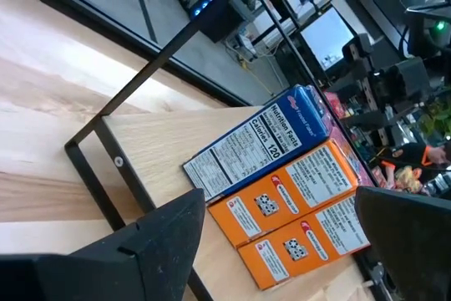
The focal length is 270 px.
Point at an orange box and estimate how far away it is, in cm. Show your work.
Pixel: (316, 179)
Opposite edges: (271, 173), (297, 218)
Apparent size = sqrt((297 - 271)**2 + (218 - 173)**2) = 52 px
True size ~ 4.1 cm
Depth = focal length * true size / apparent size = 270 * 4.1 / 52 = 21.3 cm
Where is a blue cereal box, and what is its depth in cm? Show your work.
Pixel: (286, 129)
Opposite edges: (243, 122), (275, 169)
Apparent size = sqrt((275 - 243)**2 + (169 - 122)**2) = 57 px
True size ~ 4.2 cm
Depth = focal length * true size / apparent size = 270 * 4.2 / 57 = 19.9 cm
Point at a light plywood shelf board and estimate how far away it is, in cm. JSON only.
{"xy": [160, 138], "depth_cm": 23.1}
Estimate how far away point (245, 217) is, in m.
0.22
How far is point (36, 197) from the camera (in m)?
0.17
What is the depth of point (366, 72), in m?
0.42
